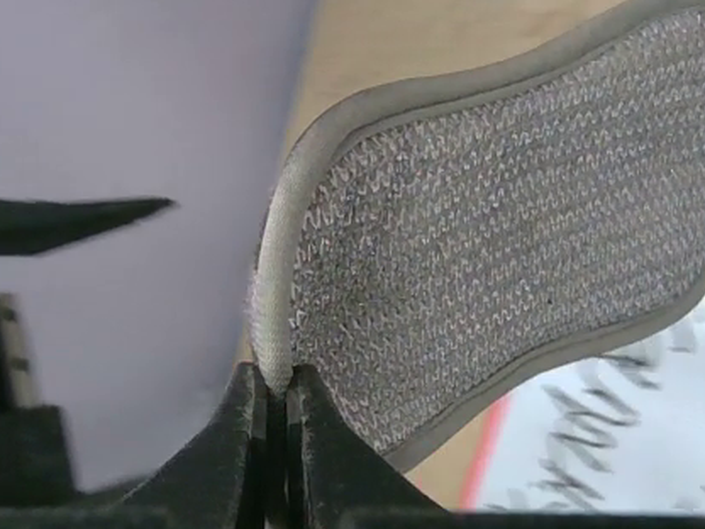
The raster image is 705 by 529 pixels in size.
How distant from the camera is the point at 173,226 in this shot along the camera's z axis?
68.9 centimetres

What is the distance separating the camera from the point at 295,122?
0.70 metres

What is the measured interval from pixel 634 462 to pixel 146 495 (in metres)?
0.36

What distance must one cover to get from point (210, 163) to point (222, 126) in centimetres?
3.7

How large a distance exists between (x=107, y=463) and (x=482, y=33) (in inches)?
20.52

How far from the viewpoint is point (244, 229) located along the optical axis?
0.73 metres

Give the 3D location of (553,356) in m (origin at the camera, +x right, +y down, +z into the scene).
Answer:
(0.046, 0.021, 0.173)

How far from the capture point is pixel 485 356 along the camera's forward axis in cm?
16.3

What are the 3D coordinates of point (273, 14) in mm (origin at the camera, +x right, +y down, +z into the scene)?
(-76, -233, 697)

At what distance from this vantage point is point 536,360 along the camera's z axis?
0.17m

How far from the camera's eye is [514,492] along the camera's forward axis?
0.44 m

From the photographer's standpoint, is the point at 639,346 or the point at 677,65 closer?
the point at 677,65

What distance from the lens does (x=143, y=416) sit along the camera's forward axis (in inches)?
28.21

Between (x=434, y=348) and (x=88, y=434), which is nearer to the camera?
(x=434, y=348)

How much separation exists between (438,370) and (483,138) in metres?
0.05

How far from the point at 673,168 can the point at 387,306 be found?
0.259 feet

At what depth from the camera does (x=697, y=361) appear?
14.42 inches

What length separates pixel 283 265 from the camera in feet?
0.43

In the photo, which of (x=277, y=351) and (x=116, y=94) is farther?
(x=116, y=94)

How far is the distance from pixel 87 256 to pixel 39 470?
41.2cm

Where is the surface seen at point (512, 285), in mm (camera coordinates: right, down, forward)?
(34, 5, 162)

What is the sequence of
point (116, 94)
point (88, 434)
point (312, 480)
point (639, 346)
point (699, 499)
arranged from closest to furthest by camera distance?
point (312, 480), point (699, 499), point (639, 346), point (116, 94), point (88, 434)

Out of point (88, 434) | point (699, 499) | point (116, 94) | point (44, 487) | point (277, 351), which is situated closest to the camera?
point (277, 351)
